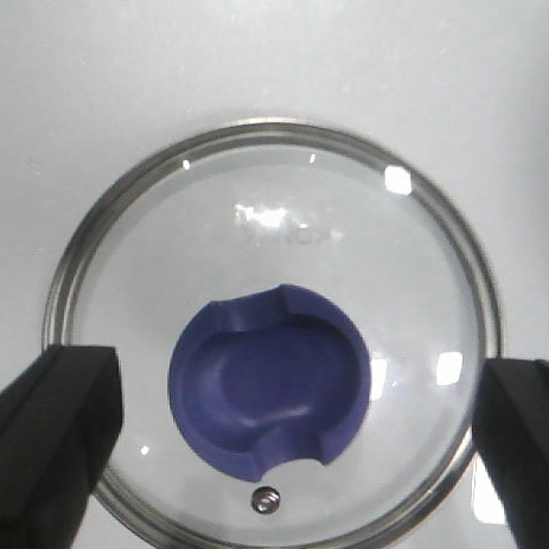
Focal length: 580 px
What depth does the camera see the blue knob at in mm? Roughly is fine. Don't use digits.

one hundred seventy-seven millimetres

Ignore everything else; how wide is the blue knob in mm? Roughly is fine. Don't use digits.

sixty millimetres

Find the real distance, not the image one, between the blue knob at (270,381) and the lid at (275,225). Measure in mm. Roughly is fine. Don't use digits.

sixty-nine millimetres

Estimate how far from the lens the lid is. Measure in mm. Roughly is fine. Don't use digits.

two hundred twenty-five millimetres

